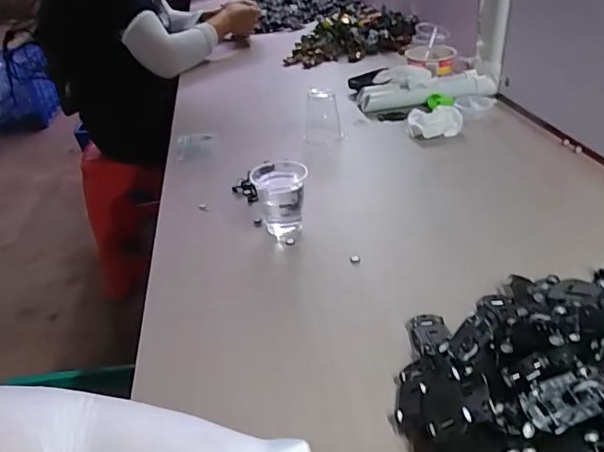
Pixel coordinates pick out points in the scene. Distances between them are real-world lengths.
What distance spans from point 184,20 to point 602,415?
1294 millimetres

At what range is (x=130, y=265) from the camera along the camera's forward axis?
1691mm

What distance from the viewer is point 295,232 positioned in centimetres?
59.7

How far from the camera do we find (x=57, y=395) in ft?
0.935

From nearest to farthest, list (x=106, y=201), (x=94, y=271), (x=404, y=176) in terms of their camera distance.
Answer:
(x=404, y=176) < (x=106, y=201) < (x=94, y=271)

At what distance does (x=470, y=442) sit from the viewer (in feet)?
1.035

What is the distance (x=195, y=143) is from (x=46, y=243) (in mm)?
1415

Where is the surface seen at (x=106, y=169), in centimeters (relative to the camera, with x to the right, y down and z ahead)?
(-57.2, -16.5, 144.2)

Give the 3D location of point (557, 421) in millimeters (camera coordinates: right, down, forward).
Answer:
(163, 125, 307)

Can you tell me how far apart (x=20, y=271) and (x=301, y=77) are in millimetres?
1554

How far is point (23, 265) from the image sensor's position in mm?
2006

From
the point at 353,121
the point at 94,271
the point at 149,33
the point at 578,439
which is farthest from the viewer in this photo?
the point at 94,271

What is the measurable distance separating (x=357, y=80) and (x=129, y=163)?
0.780 m

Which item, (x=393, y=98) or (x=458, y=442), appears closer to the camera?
(x=458, y=442)

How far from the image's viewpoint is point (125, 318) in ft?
5.766

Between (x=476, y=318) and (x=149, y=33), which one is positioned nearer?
(x=476, y=318)

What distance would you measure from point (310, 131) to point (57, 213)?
5.073 feet

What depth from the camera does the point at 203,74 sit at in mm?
1185

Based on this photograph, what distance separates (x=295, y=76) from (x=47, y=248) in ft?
4.508

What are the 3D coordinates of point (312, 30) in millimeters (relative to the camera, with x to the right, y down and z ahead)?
(28, -504, 1298)

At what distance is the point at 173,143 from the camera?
2.708ft

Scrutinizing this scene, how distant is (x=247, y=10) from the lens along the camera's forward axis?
4.191 ft

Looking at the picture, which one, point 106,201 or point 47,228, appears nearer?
point 106,201
